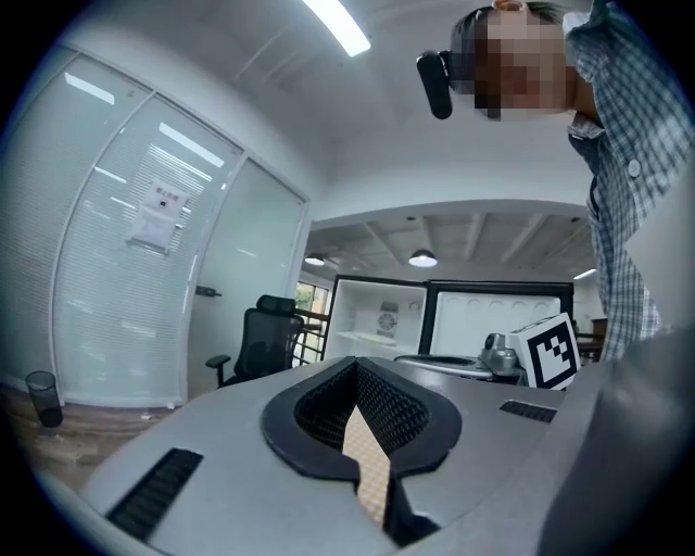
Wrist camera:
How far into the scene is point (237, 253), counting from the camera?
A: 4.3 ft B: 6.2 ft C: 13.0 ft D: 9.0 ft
A
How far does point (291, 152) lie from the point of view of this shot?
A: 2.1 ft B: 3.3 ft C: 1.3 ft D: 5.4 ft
D
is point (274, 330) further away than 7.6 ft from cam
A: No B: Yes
A
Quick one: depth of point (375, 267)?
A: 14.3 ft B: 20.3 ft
A
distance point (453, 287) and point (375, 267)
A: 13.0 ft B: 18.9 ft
A
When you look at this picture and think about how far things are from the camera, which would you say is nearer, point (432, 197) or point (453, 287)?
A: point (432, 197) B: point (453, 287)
B
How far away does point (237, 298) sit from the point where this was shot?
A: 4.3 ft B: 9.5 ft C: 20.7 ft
A
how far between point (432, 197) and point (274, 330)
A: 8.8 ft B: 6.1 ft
B
